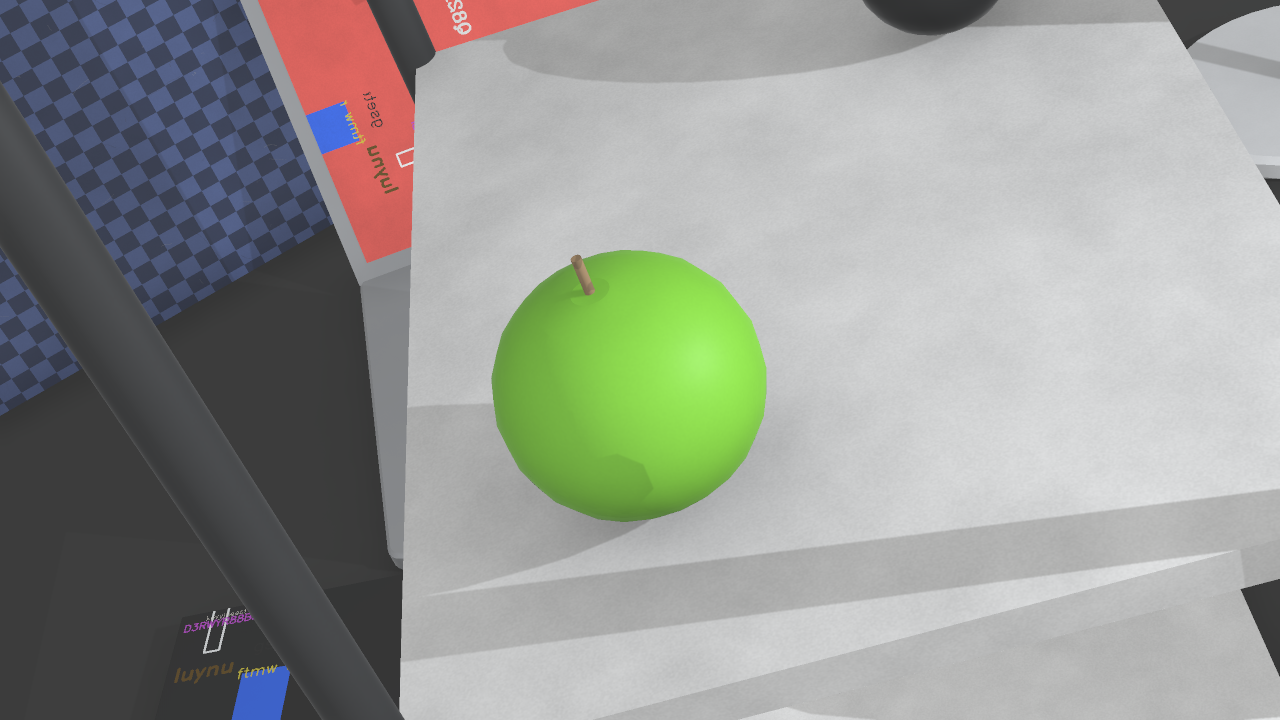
**Question:** How much depth separates pixel (686, 466) from pixel (507, 123)? (in inches)
**Answer:** 7.3 in

**Question:** How much depth separates pixel (4, 171) from pixel (623, 61)? (in inches)
**Answer:** 12.2 in

**Question:** How much depth separates pixel (1059, 652) from pixel (447, 24)? (in inches)
**Answer:** 11.5 in

**Question:** What is the distance between the camera and pixel (372, 395)? (in inches)
**Answer:** 38.0 in

**Question:** Based on this photo, what's the distance between pixel (507, 123) and pixel (447, 24)? (in inches)
**Answer:** 16.7 in

**Question:** Find the real distance, not the image one, between pixel (4, 171) and pixel (623, 61). (in inches)
**Answer:** 13.1 in

